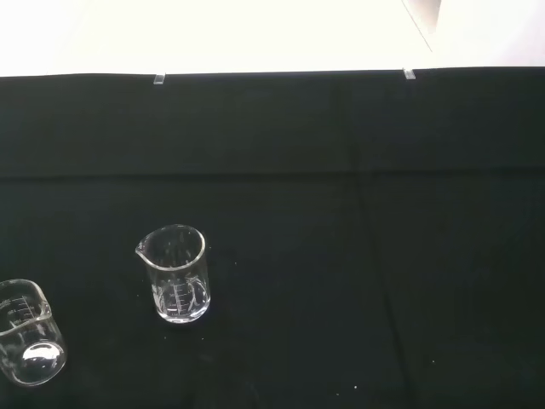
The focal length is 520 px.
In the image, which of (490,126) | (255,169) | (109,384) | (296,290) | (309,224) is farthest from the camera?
(490,126)

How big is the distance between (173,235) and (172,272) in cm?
6.3

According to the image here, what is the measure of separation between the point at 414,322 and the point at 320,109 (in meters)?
0.49

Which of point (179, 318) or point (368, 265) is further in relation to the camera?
point (368, 265)

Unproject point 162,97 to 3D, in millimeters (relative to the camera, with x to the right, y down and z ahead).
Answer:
(-217, -208, 1006)

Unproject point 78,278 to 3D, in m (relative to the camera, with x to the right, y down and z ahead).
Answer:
(-0.246, 0.092, 0.657)

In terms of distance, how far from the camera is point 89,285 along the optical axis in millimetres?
649

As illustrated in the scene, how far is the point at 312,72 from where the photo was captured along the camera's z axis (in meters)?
1.09

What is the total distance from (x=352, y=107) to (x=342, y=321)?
49.7 cm

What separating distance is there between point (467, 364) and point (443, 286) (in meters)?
0.11

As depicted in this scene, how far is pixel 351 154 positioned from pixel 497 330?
0.37 meters

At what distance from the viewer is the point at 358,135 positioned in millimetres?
910

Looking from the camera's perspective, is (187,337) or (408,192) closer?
(187,337)

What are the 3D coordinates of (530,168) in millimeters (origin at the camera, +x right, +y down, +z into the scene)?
(410, -59, 840)

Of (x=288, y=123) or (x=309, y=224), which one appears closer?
(x=309, y=224)

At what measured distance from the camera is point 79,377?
0.55 metres

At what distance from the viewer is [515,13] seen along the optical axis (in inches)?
53.07

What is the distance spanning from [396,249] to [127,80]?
663mm

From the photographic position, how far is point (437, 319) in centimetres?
61.5

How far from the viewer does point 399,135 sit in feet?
2.99

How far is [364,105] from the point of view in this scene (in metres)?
0.99

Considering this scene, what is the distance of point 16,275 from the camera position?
660mm

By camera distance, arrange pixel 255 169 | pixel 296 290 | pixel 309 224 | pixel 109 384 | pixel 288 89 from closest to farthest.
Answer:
1. pixel 109 384
2. pixel 296 290
3. pixel 309 224
4. pixel 255 169
5. pixel 288 89
